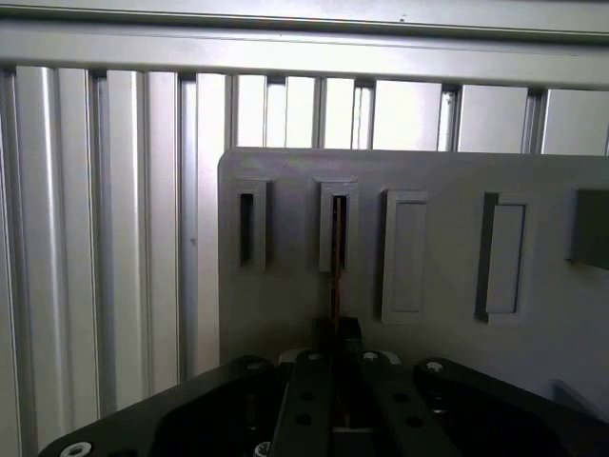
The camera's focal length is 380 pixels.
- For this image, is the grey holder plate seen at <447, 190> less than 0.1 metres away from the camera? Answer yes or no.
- no
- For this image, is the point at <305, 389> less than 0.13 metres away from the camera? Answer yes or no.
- yes
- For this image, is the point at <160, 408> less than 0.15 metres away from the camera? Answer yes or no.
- yes
